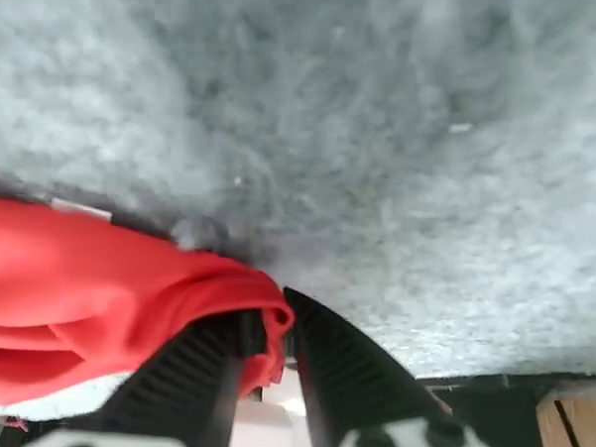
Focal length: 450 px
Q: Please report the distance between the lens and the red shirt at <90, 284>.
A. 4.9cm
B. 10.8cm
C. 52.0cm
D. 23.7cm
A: B.
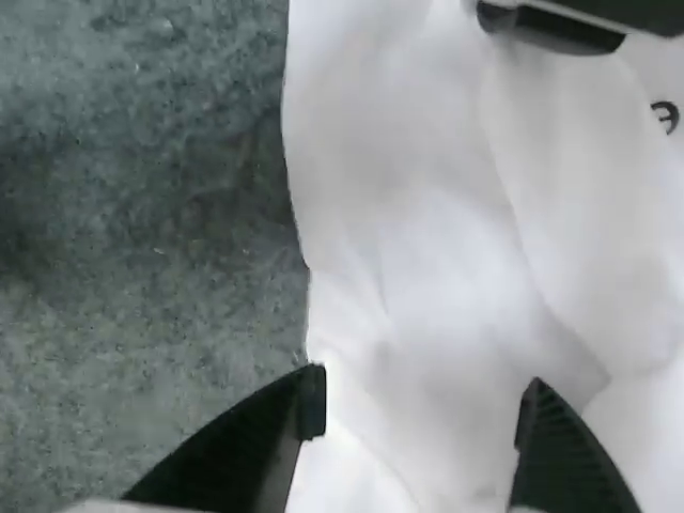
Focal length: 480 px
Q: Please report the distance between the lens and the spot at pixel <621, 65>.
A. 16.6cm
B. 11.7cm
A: A.
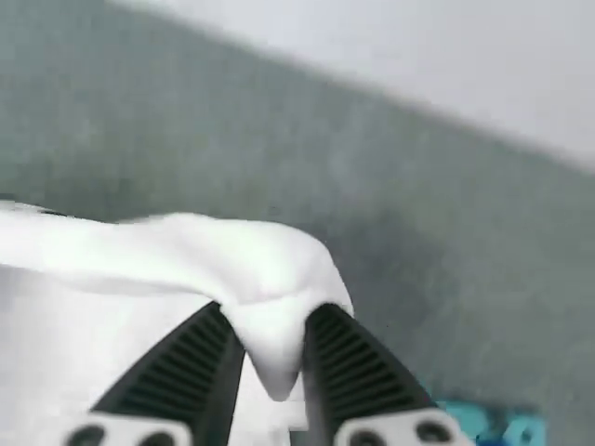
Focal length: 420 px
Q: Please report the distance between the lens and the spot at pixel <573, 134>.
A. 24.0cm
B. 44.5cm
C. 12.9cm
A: B.
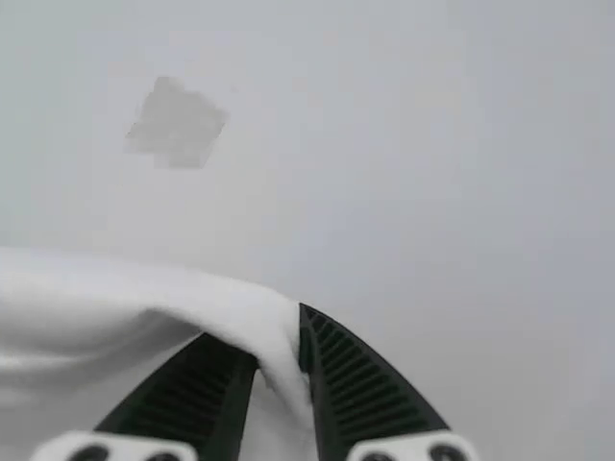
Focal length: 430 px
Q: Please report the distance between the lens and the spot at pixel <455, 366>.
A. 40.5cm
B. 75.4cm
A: A.
